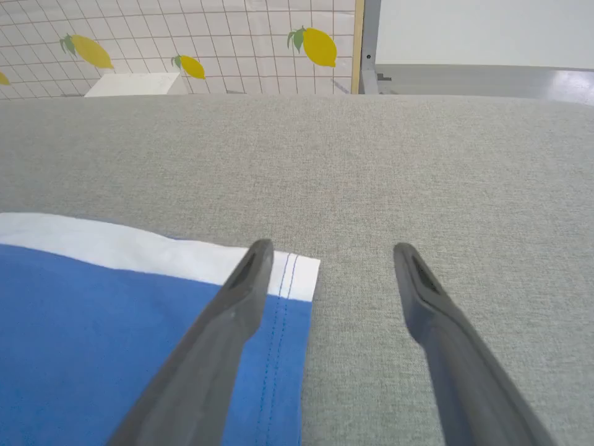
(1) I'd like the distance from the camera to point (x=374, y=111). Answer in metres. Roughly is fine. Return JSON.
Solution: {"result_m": 0.30}
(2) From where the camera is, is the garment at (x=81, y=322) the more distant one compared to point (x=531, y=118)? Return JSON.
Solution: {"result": false}
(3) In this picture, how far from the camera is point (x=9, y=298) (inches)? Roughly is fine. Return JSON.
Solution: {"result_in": 7}
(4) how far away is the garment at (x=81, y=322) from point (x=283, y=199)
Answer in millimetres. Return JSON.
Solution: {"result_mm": 140}
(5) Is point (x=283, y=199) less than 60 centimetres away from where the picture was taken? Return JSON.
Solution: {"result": true}
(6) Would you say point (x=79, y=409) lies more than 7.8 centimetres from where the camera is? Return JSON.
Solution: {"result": true}
